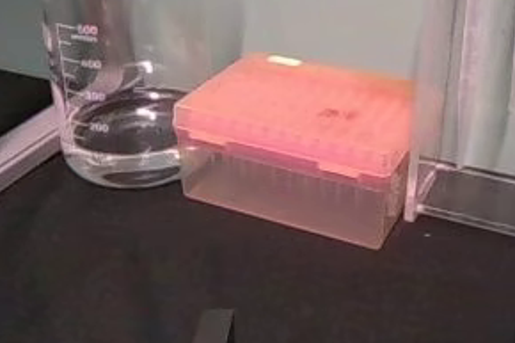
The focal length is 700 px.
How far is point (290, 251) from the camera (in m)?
0.331
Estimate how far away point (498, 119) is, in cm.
38.8
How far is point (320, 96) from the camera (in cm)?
36.5
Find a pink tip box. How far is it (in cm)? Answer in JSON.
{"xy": [290, 143], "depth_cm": 33.2}
